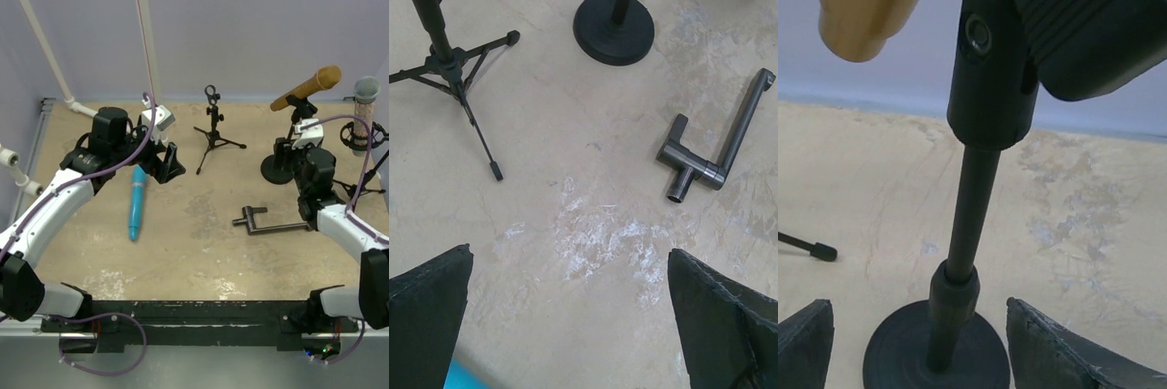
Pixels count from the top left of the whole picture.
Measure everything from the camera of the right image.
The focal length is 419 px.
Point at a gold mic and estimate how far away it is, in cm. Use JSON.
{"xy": [860, 25], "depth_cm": 13.4}
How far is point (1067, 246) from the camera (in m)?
0.390
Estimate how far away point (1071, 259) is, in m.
0.382
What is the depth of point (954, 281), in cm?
19.0
